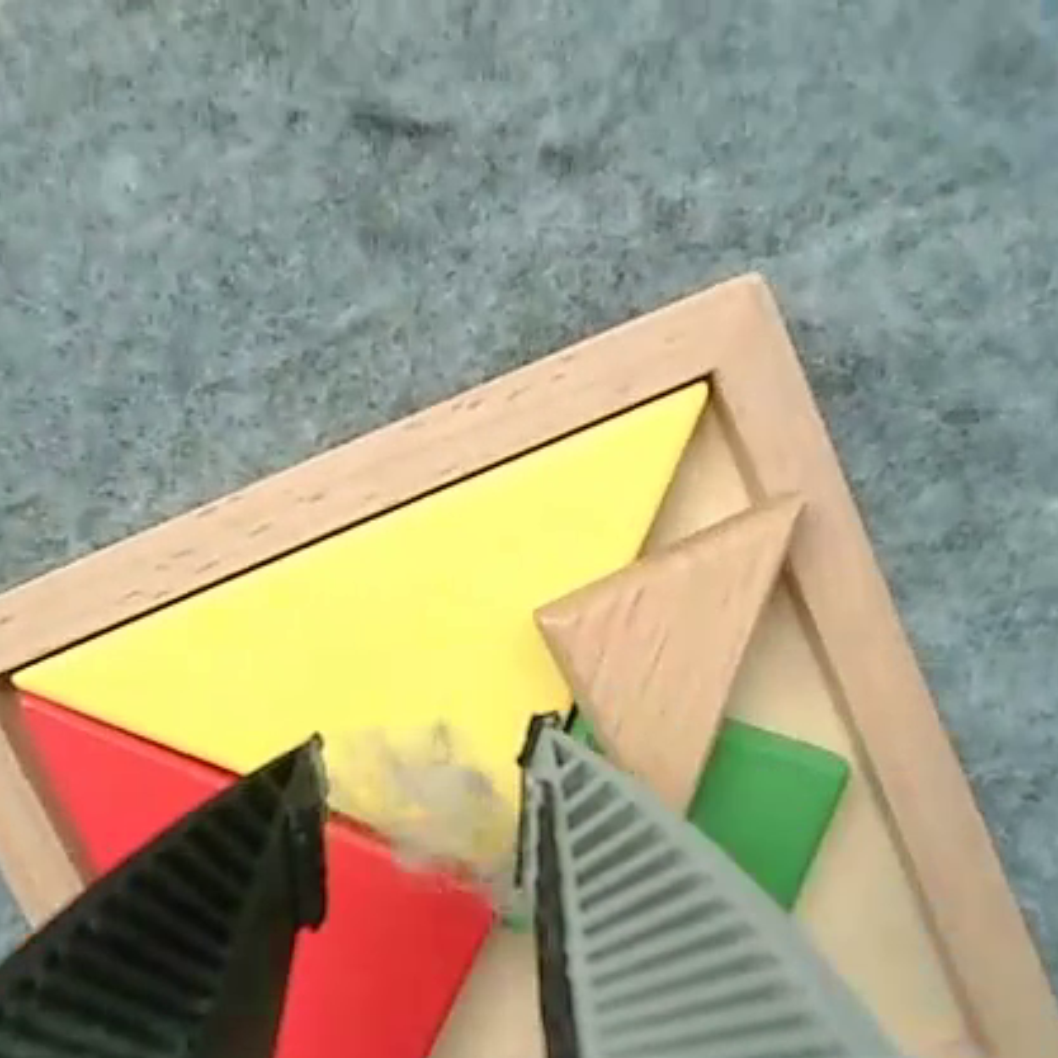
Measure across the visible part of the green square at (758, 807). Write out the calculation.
Actual size ≈ 1.7 cm
Opposite edges: (700, 782), (823, 836)
Apparent size = sqrt((823 - 700)^2 + (836 - 782)^2) = 134 px
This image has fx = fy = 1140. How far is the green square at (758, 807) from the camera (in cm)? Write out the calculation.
Distance from the camera = focal length * actual size / apparent size = 1140 * 1.7 / 134 = 14.5 cm
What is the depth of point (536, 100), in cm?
14.3
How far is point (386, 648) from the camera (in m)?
0.145
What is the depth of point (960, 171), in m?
0.143
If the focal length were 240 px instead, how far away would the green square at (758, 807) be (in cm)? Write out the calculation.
Distance from the camera = focal length * actual size / apparent size = 240 * 1.7 / 134 = 3.0 cm
